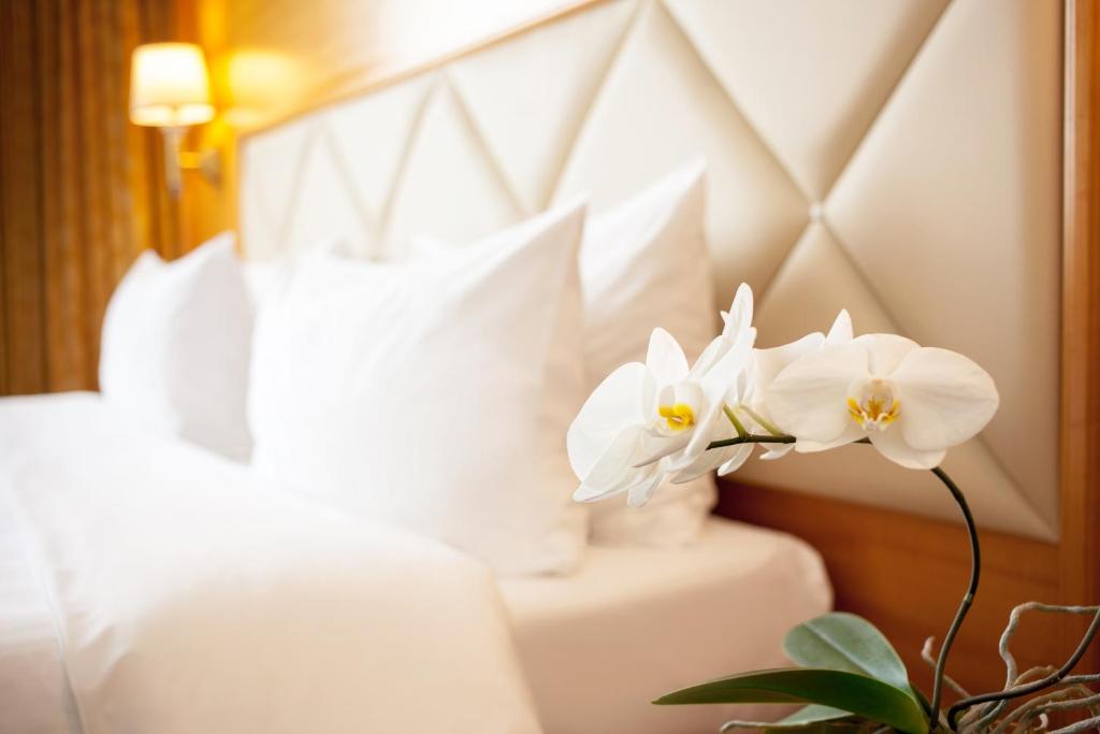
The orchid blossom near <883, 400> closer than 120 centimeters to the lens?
yes
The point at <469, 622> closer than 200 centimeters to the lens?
yes
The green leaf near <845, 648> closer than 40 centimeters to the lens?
no
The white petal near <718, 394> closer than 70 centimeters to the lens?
yes
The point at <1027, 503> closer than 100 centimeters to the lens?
yes
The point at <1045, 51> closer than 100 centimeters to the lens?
yes
